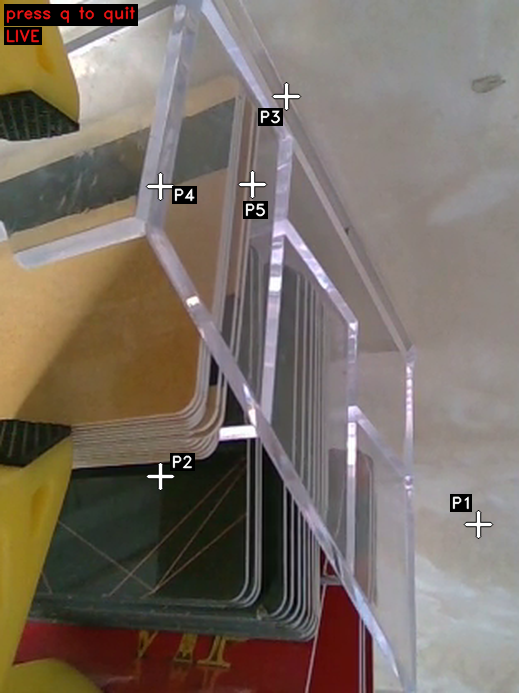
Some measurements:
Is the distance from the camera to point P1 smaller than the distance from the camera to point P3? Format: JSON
{"estimate": false}

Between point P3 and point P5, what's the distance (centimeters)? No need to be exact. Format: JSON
{"estimate_cm": 2}

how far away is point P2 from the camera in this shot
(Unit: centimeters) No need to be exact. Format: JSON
{"estimate_cm": 10}

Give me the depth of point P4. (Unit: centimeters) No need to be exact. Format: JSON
{"estimate_cm": 8}

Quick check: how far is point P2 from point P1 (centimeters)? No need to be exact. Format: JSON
{"estimate_cm": 13}

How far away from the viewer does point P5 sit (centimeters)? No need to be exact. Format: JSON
{"estimate_cm": 10}

